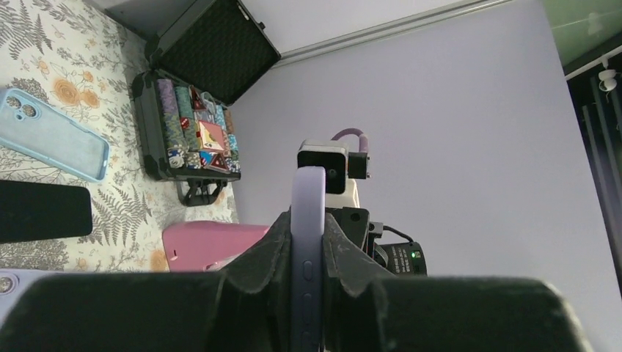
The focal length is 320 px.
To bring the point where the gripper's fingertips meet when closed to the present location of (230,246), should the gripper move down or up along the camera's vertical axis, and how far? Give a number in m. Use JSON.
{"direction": "down", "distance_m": 0.108}

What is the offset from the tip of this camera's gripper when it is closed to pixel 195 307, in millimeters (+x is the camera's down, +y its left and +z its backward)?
(-5, 10, 116)

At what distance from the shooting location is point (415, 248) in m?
0.318

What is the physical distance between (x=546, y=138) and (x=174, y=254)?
91.5cm

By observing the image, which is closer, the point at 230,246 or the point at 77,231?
the point at 77,231

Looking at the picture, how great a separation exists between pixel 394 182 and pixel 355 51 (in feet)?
1.284

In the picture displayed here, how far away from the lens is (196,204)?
716mm

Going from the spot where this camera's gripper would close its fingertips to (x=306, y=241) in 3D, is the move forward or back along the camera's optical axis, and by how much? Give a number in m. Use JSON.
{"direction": "back", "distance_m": 0.041}

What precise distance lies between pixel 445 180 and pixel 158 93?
0.715 meters

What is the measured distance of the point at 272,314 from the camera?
0.063m

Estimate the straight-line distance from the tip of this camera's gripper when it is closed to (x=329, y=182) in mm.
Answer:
122

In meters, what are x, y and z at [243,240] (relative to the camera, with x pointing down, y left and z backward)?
(0.115, 0.130, -0.591)

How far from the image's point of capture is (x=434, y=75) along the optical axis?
85.8cm

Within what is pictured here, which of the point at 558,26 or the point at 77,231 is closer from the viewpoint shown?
the point at 77,231

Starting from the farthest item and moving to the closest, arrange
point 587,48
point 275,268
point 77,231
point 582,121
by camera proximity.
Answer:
1. point 582,121
2. point 587,48
3. point 77,231
4. point 275,268

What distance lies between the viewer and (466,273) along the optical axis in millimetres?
830

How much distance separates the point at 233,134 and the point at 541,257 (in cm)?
86.1

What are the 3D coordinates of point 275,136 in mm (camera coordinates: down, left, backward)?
(-128, 112, -952)

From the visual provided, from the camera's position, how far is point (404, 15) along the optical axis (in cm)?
85.3

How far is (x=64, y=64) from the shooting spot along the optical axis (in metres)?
0.469

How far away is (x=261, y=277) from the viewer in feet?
0.245

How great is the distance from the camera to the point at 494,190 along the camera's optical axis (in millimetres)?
816

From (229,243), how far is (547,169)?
79.0cm

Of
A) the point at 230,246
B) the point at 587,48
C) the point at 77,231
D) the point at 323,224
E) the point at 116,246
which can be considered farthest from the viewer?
the point at 587,48

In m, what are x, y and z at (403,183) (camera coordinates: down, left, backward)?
(0.012, -0.252, -0.870)

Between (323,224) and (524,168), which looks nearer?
(323,224)

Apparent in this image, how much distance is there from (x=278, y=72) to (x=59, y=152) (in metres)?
0.644
